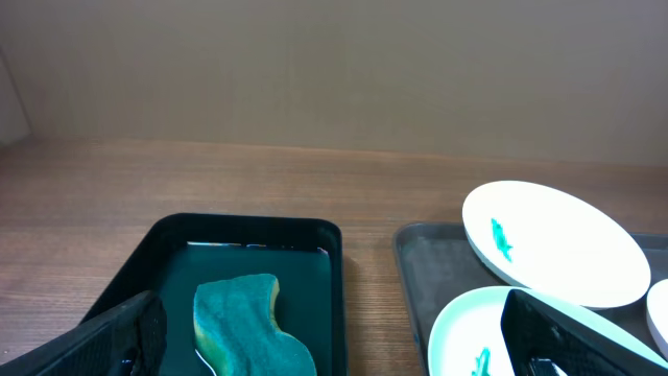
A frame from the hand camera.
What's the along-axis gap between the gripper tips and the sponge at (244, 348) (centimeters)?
8.8 centimeters
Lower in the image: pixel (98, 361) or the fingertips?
Pixel (98, 361)
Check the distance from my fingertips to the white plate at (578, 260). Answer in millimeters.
393 millimeters
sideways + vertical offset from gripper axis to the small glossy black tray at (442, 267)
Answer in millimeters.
Right 114 millimeters; down 161 millimeters
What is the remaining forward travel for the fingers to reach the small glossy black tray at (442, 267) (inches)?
8.5 inches
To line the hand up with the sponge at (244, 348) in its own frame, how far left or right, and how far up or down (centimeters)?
Left 6.1 centimeters; down 12.6 centimeters
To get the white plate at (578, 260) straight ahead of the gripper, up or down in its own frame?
Down
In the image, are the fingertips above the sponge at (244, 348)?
Yes
